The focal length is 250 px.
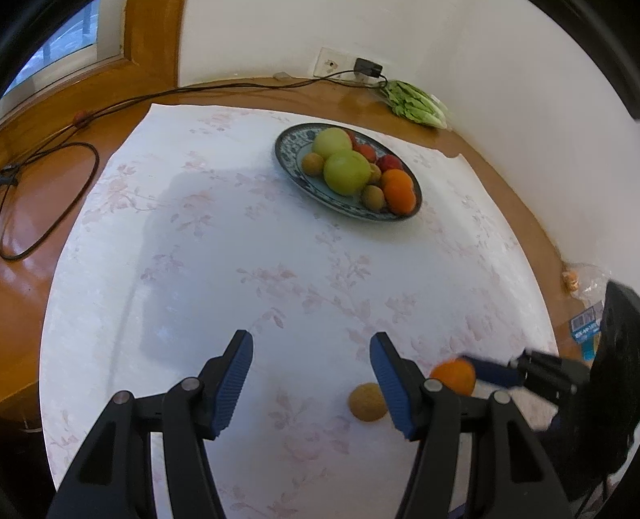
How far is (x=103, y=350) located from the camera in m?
0.105

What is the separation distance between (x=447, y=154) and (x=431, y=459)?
1.882 ft

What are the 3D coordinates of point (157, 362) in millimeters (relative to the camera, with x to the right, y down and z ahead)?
(-98, 62, 117)

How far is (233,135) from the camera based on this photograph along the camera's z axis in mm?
261

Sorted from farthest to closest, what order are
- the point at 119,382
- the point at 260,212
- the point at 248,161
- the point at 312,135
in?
the point at 312,135 > the point at 248,161 > the point at 260,212 > the point at 119,382

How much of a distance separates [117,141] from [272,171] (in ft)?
0.760

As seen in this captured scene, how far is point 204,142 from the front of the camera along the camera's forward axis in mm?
239

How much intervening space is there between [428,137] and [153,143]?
53.8cm

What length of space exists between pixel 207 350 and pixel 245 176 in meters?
0.163

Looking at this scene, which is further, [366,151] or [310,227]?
[366,151]

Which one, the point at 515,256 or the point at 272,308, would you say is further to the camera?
the point at 515,256

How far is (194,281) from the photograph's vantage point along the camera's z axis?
154mm

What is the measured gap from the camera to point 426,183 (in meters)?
0.330

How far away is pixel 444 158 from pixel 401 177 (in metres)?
0.259

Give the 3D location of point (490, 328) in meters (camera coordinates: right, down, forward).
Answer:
(0.188, 0.072, 0.216)

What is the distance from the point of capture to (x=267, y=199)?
215 mm

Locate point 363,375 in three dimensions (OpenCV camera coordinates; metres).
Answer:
(0.030, 0.079, 0.155)

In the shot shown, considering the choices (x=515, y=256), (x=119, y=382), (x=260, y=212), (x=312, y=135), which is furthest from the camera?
(x=515, y=256)

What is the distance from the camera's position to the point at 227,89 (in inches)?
14.20

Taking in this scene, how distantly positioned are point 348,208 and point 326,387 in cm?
15.7

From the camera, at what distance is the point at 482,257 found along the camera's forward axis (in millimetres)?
277

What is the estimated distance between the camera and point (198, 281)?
155mm

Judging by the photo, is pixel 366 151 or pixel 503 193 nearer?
pixel 366 151
